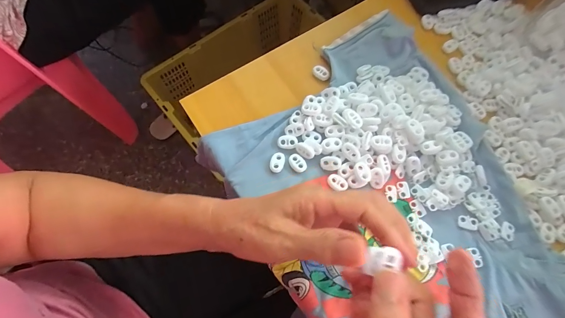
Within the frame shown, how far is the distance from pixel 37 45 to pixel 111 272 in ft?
1.737

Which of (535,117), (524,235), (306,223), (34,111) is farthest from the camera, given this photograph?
(34,111)

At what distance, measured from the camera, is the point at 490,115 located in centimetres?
35.1

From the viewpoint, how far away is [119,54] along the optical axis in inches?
39.64

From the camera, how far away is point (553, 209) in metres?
0.301

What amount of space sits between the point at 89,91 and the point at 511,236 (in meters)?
0.868

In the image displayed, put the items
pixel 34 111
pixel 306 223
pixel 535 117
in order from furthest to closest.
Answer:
pixel 34 111 → pixel 535 117 → pixel 306 223

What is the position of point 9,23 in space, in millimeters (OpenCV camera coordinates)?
(-498, -247, 541)

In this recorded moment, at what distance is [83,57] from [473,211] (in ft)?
3.644

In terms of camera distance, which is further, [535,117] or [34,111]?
[34,111]

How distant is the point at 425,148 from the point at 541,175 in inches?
5.07

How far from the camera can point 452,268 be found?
0.625ft

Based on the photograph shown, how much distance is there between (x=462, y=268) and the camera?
0.187 metres

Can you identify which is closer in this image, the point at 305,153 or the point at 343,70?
the point at 305,153

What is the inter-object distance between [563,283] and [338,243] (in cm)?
24.8

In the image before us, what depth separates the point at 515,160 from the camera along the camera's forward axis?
1.077 feet

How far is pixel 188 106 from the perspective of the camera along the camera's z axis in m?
0.359

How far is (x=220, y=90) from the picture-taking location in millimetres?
368

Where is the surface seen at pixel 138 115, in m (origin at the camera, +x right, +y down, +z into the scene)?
(-0.468, -0.141, 0.961)

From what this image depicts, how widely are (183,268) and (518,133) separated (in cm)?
43.6

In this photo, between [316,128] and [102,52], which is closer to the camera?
[316,128]

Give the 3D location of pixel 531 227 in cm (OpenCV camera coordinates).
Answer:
(24.8, 6.8, 29.5)

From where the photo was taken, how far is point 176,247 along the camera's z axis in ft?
0.891
